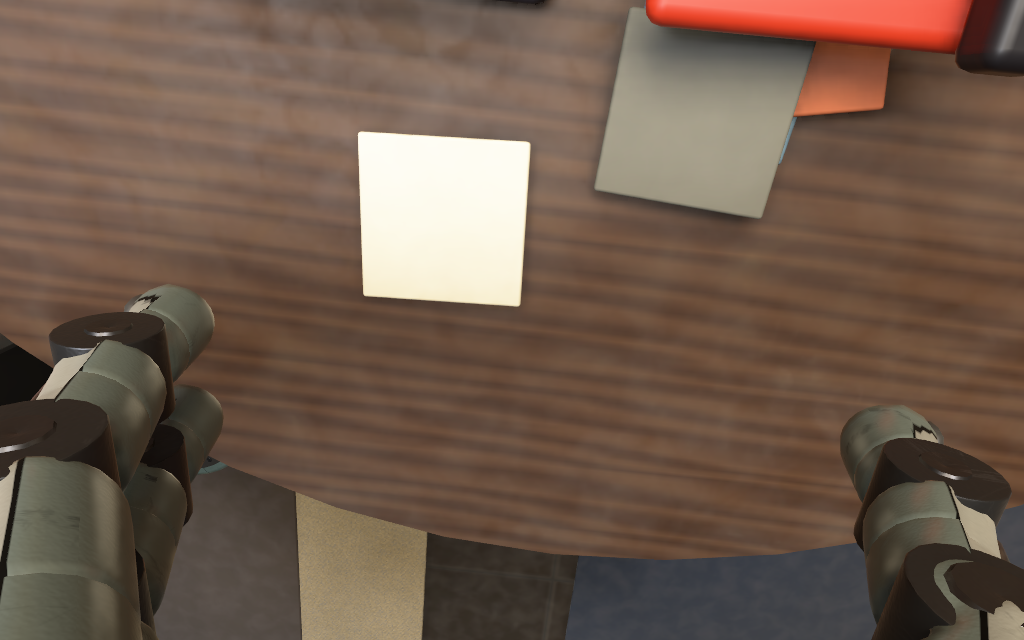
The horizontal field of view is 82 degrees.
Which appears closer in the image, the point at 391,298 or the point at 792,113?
the point at 792,113

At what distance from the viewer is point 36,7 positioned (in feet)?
1.029

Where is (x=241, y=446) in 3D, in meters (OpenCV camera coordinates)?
(-0.184, 0.086, 0.404)

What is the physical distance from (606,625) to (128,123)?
145.6 cm

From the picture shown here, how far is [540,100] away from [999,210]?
25.9cm

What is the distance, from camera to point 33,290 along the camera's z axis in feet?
1.216

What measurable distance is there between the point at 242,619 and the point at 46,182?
1451 millimetres

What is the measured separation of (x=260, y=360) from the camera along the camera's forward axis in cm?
38.0

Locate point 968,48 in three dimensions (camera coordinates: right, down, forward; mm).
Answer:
(186, -111, 242)

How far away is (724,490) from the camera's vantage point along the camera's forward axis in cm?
39.8

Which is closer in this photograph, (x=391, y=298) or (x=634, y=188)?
(x=634, y=188)

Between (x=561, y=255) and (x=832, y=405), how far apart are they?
0.644 feet

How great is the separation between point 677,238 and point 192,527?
143.5cm

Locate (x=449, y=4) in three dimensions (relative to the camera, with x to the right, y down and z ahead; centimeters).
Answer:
(-3.2, -16.1, 30.4)

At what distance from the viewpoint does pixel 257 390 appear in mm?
388

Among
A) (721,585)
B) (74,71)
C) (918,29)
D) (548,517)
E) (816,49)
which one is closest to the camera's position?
(918,29)

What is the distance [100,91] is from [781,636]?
1.650 m

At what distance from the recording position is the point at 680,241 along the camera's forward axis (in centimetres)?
34.1

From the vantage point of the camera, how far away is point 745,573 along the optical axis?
4.455 feet

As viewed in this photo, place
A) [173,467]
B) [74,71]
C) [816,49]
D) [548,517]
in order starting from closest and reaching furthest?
[173,467]
[816,49]
[74,71]
[548,517]

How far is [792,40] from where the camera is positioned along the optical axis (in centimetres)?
28.5

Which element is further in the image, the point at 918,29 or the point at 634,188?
the point at 634,188

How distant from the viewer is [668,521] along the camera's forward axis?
1.342 feet
